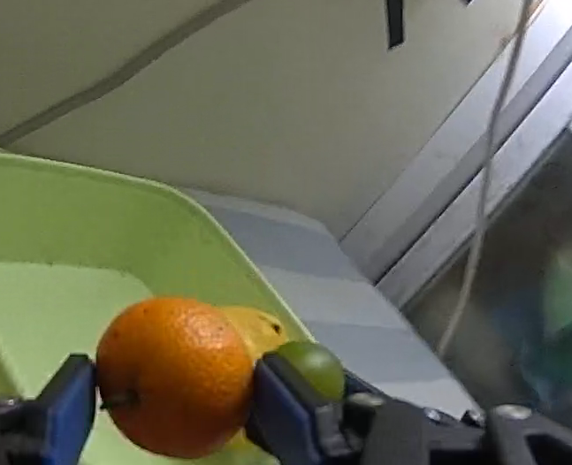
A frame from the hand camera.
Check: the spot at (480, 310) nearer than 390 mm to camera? no
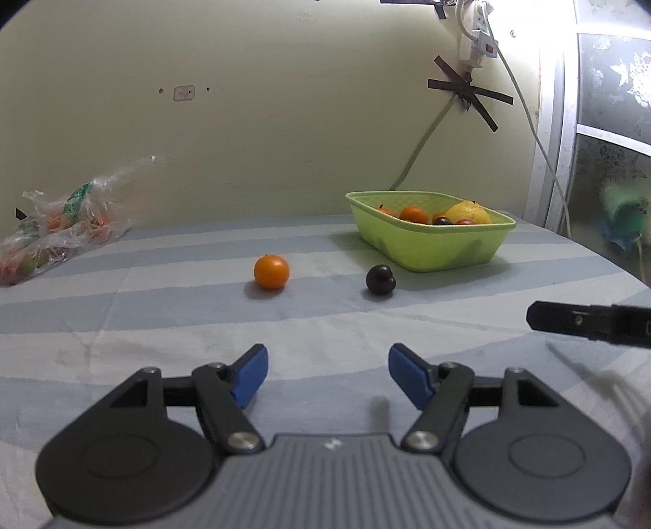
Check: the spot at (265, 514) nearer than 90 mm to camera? yes
